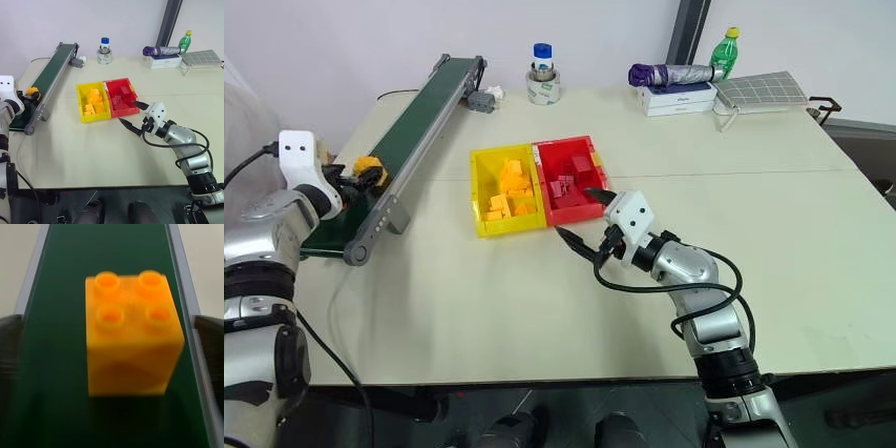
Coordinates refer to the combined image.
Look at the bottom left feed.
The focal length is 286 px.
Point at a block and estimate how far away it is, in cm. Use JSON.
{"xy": [131, 334], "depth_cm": 8.6}
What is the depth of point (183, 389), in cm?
10.6
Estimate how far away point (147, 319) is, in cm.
8.8
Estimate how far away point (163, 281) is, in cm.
9.8
